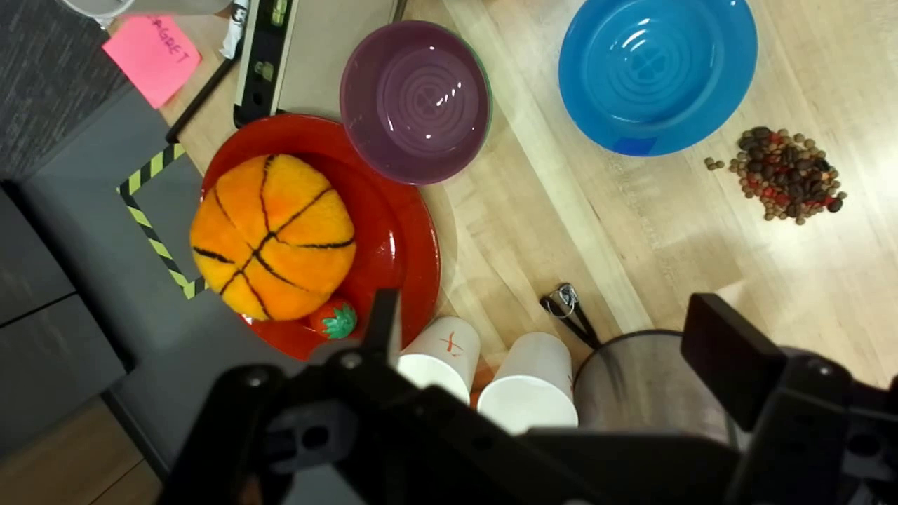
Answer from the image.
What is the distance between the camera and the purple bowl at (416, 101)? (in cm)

43.0 cm

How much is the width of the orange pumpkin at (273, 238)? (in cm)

13.6 cm

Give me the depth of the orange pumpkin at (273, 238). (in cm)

41.5 cm

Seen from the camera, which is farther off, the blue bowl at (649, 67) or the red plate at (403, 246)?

The red plate

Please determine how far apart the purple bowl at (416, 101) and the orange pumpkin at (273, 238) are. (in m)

0.163 m

